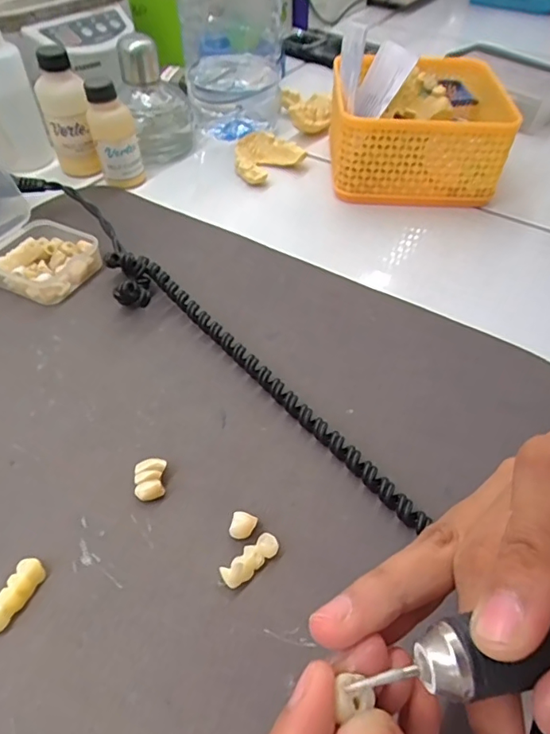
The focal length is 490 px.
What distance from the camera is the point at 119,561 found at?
20.1cm

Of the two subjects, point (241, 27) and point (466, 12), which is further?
point (466, 12)

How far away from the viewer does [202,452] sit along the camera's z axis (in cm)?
24.1

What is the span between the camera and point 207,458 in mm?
239

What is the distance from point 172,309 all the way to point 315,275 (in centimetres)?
9.7

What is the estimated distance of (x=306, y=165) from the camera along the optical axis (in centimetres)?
43.4

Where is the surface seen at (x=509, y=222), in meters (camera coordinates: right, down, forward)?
(0.179, -0.110, 0.375)

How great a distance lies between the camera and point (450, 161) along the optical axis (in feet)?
1.206

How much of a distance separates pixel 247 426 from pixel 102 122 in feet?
0.872

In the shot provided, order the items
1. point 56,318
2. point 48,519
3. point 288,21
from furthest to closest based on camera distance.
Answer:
point 288,21 → point 56,318 → point 48,519

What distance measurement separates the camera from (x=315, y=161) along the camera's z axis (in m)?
0.442

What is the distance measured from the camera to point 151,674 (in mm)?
178

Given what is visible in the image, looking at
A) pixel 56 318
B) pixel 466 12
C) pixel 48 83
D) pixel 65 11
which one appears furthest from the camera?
pixel 466 12

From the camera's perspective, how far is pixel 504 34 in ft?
2.521

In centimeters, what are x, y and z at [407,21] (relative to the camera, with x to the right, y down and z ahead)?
(18.3, -47.5, 69.5)

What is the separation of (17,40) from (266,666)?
18.32 inches

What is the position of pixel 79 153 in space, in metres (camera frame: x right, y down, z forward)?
(-0.153, -0.168, 0.400)

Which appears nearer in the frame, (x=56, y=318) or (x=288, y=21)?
(x=56, y=318)

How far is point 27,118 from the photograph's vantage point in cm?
40.0

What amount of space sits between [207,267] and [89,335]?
0.090 m

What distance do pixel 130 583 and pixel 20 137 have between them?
0.369 meters

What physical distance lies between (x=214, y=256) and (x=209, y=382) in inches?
4.43
